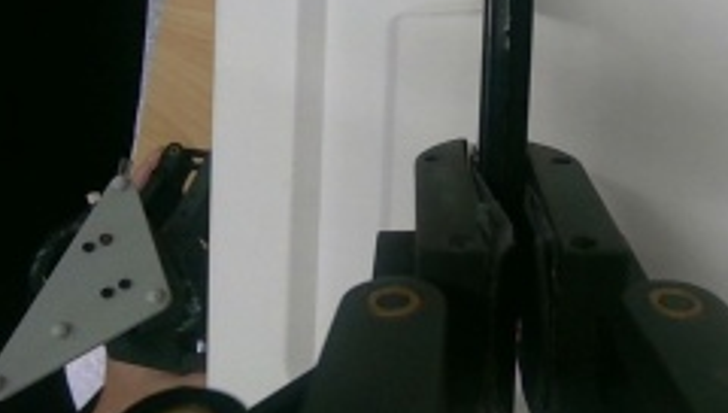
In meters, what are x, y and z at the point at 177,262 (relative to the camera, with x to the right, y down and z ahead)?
(-0.086, 0.026, 0.322)

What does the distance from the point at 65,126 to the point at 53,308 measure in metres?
0.904

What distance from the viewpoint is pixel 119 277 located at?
0.281m

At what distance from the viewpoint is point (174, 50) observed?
0.441 meters

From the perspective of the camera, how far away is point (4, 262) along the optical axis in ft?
3.707

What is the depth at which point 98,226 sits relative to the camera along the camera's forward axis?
0.936ft

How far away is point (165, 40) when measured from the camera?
1.462 ft

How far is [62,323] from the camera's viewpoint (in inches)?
10.60

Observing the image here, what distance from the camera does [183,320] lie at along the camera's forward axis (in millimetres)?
311

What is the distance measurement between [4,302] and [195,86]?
2.964ft

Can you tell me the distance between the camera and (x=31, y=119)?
1050mm

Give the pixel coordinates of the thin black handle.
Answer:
(508, 22)

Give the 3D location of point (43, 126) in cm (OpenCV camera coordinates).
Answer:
(-48.9, -12.7, 106.6)
